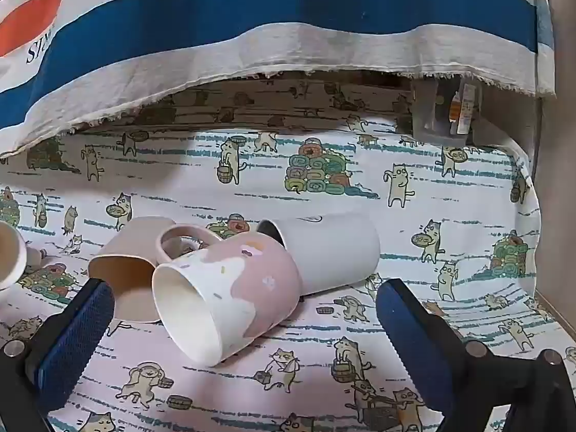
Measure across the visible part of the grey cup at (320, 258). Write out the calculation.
Physical size ≈ 7.2 cm
Edge pixels: (316, 215), (323, 290)
Size in pixels = √((323 − 316)² + (290 − 215)²) = 75 px
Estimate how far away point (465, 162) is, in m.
0.316
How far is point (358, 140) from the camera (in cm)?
33.9
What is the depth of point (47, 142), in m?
0.405
